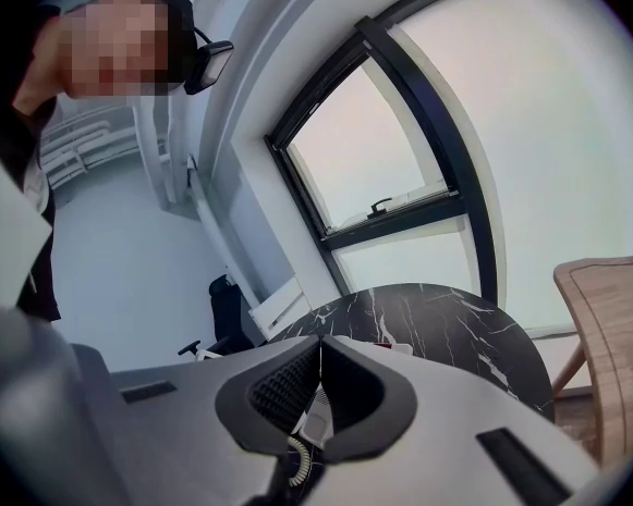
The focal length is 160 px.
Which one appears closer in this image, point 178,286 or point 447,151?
point 447,151

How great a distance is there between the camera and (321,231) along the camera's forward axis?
1.14 meters

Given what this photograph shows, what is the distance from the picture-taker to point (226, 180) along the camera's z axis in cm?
119.3

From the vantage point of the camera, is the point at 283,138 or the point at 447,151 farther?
the point at 283,138

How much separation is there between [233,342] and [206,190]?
1473mm

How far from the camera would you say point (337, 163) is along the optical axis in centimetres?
90.1

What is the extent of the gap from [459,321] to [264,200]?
1062 millimetres

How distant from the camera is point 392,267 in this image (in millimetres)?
928

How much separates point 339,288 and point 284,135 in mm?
1139

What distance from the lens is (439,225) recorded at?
64.6 centimetres

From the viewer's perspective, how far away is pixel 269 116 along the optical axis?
0.85 meters

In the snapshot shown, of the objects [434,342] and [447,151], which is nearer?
[434,342]

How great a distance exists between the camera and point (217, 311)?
1.46 metres

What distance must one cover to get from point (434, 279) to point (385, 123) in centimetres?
82.8

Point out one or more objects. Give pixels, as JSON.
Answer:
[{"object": "coiled cord", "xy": [305, 459]}]

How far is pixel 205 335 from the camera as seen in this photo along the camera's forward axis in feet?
4.65

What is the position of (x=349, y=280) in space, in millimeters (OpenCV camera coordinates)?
(249, 207, 1226)

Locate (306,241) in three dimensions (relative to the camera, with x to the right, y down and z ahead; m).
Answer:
(-0.067, -0.082, 1.122)
